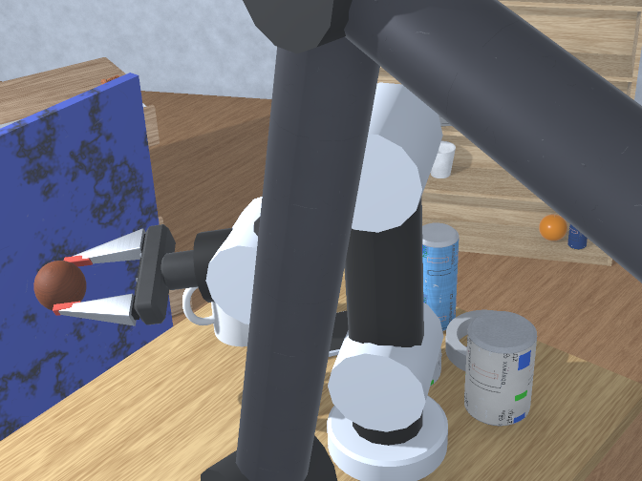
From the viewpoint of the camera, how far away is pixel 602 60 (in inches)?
107.54

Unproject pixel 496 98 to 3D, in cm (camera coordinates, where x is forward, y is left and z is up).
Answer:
(50.2, -8.5, 6.9)

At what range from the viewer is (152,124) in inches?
101.87

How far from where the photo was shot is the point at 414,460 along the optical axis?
3.480 feet

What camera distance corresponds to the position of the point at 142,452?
3.705 ft

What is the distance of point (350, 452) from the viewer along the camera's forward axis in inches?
42.18

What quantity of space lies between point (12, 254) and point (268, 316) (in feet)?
2.82

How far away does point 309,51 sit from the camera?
59.7 cm

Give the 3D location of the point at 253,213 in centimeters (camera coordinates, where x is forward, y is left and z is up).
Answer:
(108.3, 7.1, 2.9)

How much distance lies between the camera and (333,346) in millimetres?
1265

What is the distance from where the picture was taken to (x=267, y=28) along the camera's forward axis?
0.59 m

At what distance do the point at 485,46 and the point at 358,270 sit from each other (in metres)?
0.48

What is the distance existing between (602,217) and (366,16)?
16.6 cm

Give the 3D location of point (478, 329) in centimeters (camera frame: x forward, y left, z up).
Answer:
(111.7, -17.0, -9.7)

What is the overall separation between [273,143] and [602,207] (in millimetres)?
247

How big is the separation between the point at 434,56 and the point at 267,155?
0.588 ft

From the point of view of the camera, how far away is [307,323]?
74.4cm

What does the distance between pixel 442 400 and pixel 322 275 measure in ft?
1.70
